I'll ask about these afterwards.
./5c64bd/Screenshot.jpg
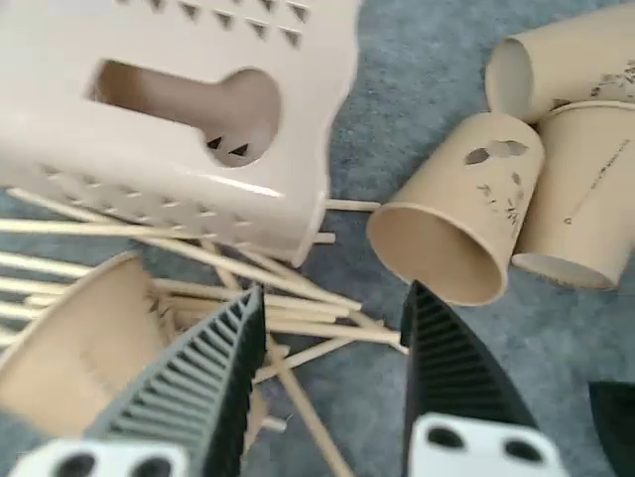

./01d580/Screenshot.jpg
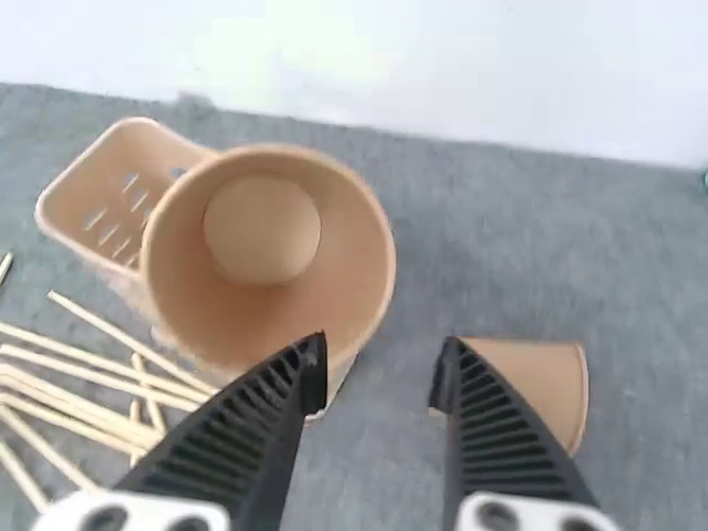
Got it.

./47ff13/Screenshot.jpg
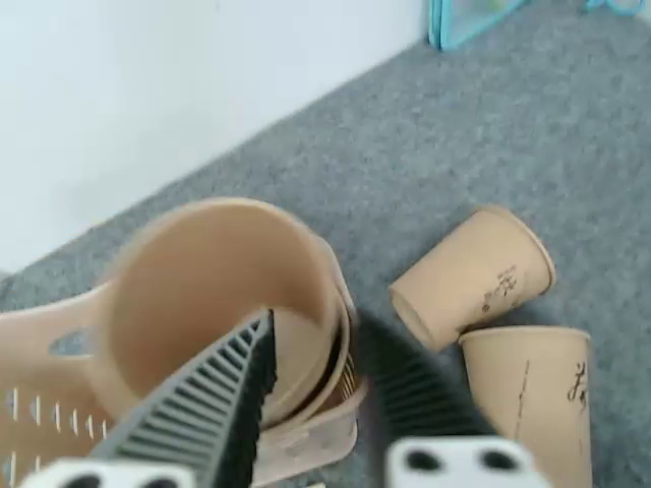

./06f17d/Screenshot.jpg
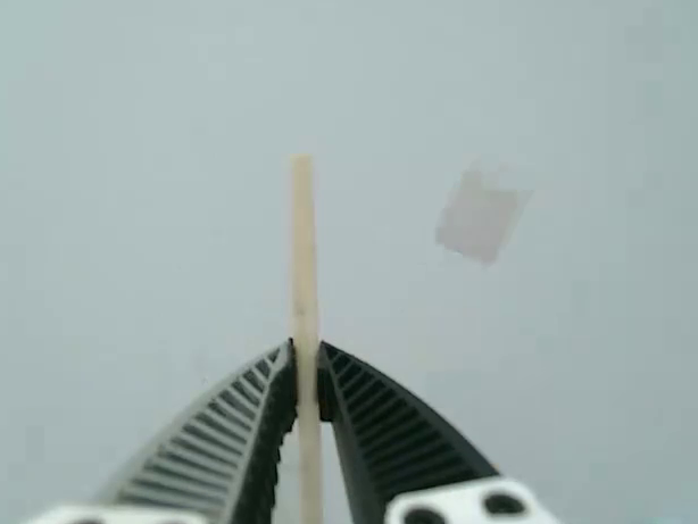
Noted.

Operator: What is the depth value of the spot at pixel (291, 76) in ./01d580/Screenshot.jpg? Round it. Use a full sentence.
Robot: The camera is separated from the spot at pixel (291, 76) in ./01d580/Screenshot.jpg by 44 centimetres.
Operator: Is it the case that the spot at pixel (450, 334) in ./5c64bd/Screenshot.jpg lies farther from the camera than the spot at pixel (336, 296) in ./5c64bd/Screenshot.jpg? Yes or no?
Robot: No.
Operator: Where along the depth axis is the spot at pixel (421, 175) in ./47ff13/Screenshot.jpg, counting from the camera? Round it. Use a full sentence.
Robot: The distance between the lens and the spot at pixel (421, 175) in ./47ff13/Screenshot.jpg is 39 centimetres.
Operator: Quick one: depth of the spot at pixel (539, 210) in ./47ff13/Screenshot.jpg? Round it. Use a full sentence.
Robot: The spot at pixel (539, 210) in ./47ff13/Screenshot.jpg appears at a camera distance of 36 centimetres.
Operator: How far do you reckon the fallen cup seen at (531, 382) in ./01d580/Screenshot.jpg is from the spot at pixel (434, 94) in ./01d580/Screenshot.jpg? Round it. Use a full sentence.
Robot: The 3D distance between the fallen cup seen at (531, 382) in ./01d580/Screenshot.jpg and the spot at pixel (434, 94) in ./01d580/Screenshot.jpg comes to 26 centimetres.
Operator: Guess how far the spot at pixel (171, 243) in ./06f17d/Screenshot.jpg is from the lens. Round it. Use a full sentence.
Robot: The camera sees the spot at pixel (171, 243) in ./06f17d/Screenshot.jpg at a depth of 38 centimetres.
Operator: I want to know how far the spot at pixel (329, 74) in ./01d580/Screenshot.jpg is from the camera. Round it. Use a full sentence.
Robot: The camera sees the spot at pixel (329, 74) in ./01d580/Screenshot.jpg at a depth of 43 centimetres.
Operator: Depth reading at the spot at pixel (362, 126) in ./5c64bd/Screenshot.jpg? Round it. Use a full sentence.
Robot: The spot at pixel (362, 126) in ./5c64bd/Screenshot.jpg lies at roughly 29 centimetres from the camera.
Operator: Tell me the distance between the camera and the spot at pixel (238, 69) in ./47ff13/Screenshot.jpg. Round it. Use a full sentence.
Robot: Along the camera's viewing axis, the spot at pixel (238, 69) in ./47ff13/Screenshot.jpg is 39 centimetres out.
